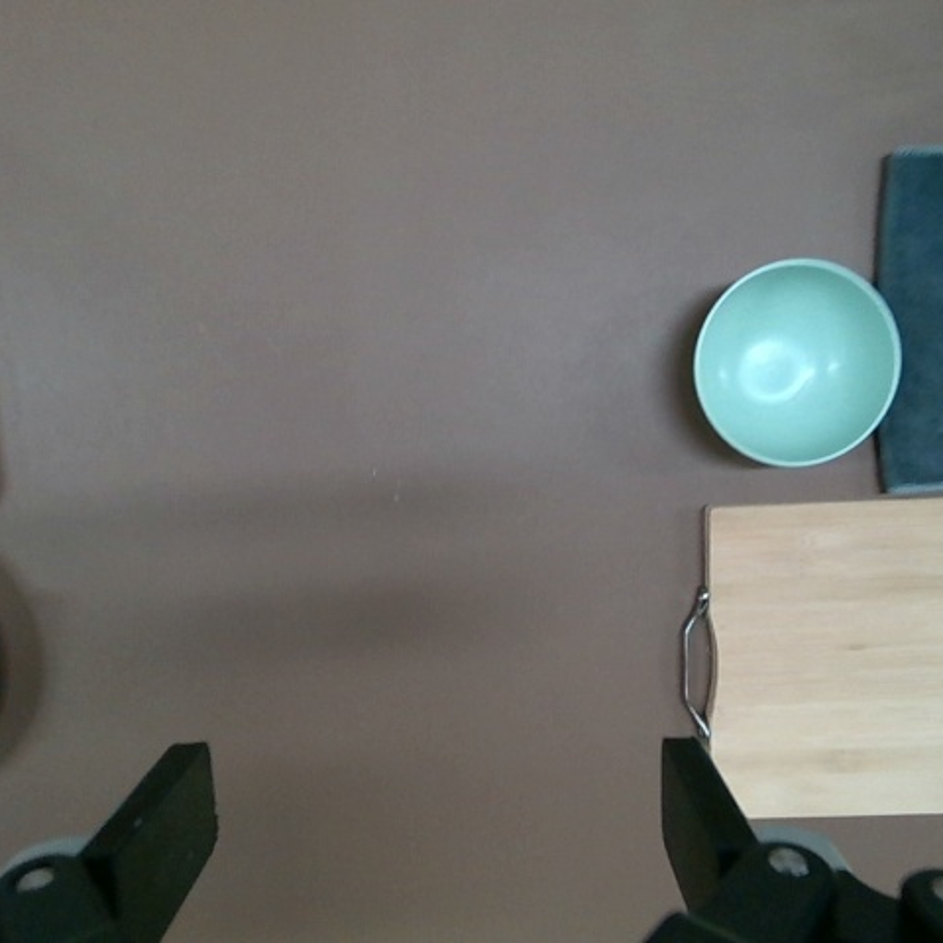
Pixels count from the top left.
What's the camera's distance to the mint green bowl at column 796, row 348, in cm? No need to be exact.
roughly 53 centimeters
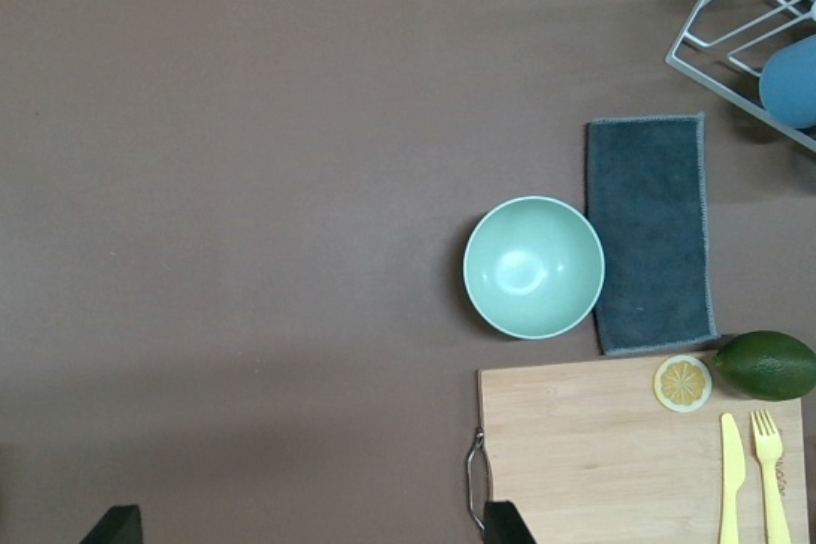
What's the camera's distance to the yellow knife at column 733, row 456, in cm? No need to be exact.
roughly 58 centimeters
